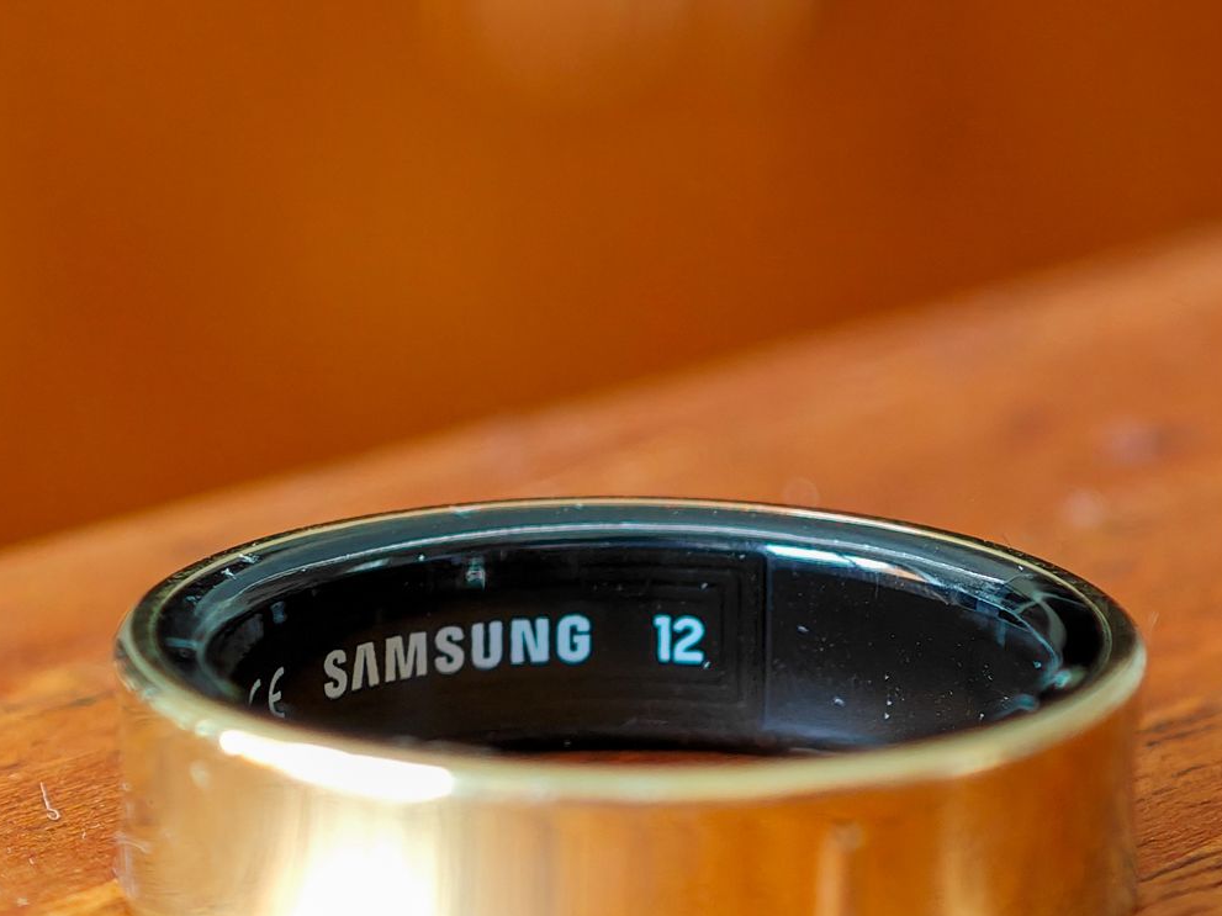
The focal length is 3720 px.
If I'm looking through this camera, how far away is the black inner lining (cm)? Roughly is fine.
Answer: 11
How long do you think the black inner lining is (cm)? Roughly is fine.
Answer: 3
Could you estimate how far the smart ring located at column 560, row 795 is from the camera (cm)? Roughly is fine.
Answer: 9
